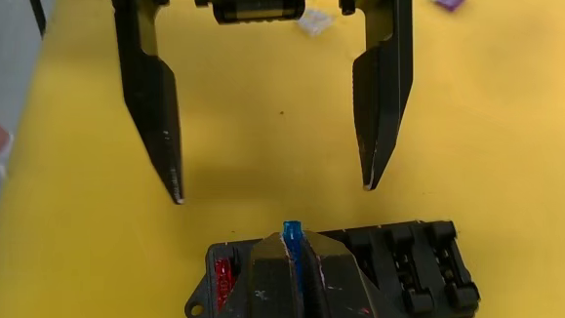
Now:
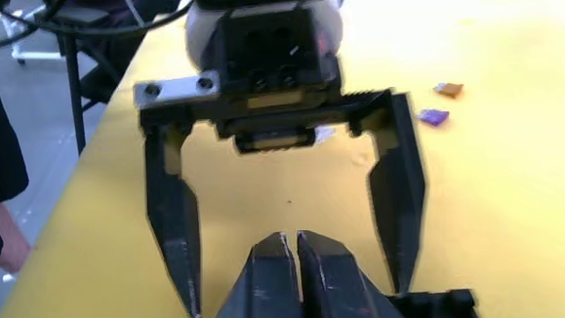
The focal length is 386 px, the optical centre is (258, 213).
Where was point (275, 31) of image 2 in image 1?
out of view
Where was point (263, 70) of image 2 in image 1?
out of view
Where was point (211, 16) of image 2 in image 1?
out of view
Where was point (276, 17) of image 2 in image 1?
out of view
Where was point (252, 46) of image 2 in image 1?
out of view
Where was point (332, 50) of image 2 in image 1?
out of view
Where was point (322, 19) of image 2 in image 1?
out of view
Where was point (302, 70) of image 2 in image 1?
out of view
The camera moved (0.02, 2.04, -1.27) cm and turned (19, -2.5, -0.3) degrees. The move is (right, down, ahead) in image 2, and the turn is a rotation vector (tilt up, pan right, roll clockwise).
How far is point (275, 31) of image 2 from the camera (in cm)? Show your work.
In image 1: out of view, so can't triangulate
Depth by eye ≈ 12.8 cm
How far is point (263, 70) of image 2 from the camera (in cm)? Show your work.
In image 1: out of view, so can't triangulate
Depth by eye ≈ 13.0 cm
